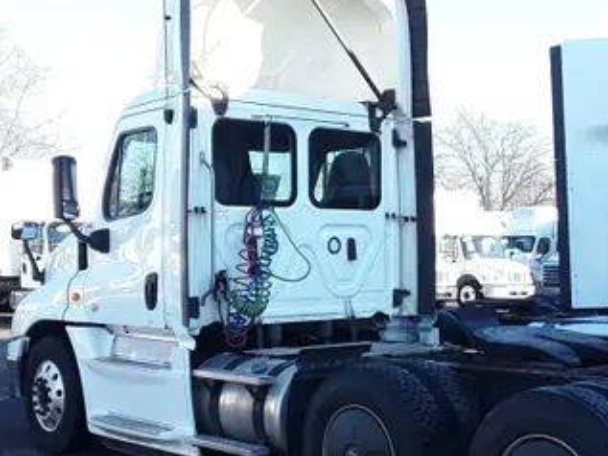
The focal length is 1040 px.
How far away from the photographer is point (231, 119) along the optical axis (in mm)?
7325

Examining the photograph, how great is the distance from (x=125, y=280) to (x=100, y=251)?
44cm

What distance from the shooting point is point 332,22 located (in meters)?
8.24

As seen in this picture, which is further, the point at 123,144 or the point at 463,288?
the point at 463,288

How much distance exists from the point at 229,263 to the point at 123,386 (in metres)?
1.31

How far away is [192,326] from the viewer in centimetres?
705

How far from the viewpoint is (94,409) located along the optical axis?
7982mm

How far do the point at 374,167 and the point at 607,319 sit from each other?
9.37 ft

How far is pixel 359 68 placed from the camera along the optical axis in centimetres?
817

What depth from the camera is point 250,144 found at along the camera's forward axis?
24.5 feet

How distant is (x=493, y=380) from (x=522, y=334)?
86 centimetres

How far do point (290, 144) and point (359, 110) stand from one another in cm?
72

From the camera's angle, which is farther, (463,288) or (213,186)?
(463,288)

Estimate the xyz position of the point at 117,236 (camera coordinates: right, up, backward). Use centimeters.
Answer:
(-137, -7, -774)

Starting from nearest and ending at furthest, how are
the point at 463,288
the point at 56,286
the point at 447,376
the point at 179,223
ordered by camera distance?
the point at 447,376
the point at 179,223
the point at 56,286
the point at 463,288

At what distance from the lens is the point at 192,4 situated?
7530mm

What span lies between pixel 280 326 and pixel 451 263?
69.1 ft

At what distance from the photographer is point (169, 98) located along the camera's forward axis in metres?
7.24

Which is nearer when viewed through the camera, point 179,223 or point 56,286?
point 179,223

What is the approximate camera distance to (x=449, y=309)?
7.98 metres

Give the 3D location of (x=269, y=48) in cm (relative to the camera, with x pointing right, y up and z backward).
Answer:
(-26, 137, -810)

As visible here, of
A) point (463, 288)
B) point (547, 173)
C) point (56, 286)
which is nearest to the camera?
point (56, 286)

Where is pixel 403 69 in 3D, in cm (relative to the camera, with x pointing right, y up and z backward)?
(79, 124, -823)
